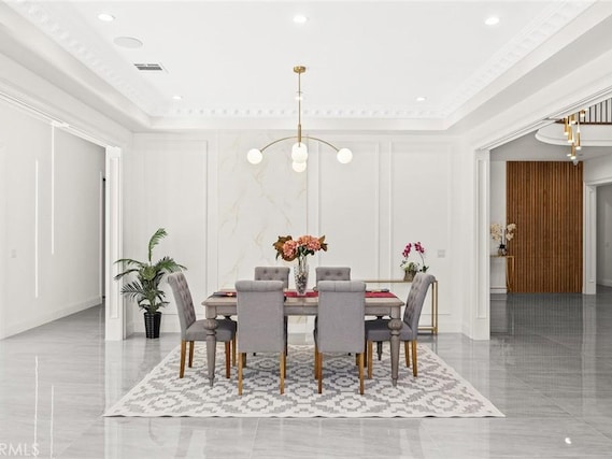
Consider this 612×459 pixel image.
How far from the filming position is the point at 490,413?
12.5 feet

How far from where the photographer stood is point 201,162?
707 centimetres

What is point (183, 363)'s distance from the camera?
475cm

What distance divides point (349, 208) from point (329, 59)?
9.07 feet

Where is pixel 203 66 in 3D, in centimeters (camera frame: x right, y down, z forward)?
(-100, -160, 499)

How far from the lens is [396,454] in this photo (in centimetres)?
314

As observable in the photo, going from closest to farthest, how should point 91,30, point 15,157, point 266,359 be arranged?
1. point 91,30
2. point 266,359
3. point 15,157

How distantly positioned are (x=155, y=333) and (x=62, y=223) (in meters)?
3.00

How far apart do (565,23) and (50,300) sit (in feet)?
24.8

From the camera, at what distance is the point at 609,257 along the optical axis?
1254 cm

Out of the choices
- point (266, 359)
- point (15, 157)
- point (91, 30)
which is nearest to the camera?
point (91, 30)

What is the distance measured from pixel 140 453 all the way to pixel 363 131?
500cm

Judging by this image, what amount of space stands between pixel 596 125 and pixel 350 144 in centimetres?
518

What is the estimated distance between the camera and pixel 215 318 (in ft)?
15.0

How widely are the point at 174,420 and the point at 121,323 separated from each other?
319 centimetres

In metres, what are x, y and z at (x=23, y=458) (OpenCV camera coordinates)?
(-1.70, 1.37, 3.04)

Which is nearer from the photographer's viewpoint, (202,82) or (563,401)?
(563,401)

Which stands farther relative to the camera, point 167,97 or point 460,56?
point 167,97

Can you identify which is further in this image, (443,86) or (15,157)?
(15,157)

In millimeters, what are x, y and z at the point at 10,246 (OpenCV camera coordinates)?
(-3961, 231, 6783)

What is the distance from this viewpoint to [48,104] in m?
4.50

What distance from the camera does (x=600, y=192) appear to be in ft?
41.4

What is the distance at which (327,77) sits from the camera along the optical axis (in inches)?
210
